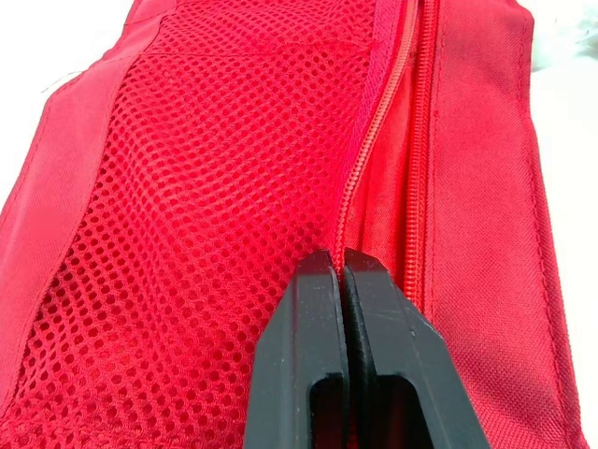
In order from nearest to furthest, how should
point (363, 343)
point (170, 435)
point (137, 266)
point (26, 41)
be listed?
1. point (363, 343)
2. point (170, 435)
3. point (137, 266)
4. point (26, 41)

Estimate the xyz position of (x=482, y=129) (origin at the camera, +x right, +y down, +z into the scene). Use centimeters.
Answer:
(5.7, -3.0, 11.3)

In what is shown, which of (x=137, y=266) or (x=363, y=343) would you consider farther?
(x=137, y=266)

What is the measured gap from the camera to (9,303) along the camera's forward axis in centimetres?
11.3

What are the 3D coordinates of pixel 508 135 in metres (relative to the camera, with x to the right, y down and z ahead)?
(0.064, -0.028, 0.112)

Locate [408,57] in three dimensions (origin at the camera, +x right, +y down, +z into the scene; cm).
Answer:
(3.5, -5.5, 11.7)

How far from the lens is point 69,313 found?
0.358ft

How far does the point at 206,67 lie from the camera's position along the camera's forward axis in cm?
13.8

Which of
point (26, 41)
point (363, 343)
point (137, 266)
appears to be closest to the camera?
point (363, 343)

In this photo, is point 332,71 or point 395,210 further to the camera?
point 332,71

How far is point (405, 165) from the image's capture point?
0.353 feet

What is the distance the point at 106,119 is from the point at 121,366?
0.09m

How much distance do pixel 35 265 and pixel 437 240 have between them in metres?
0.12

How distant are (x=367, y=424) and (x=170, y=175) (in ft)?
0.30

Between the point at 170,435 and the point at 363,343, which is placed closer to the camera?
the point at 363,343

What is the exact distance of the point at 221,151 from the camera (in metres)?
0.12

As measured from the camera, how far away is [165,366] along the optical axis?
0.315ft

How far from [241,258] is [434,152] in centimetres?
6.6

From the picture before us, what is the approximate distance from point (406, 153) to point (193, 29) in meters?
0.11

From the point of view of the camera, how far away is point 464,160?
0.11m

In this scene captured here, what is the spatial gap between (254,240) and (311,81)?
61 millimetres

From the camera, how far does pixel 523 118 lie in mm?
114

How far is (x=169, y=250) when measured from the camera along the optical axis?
10.9cm
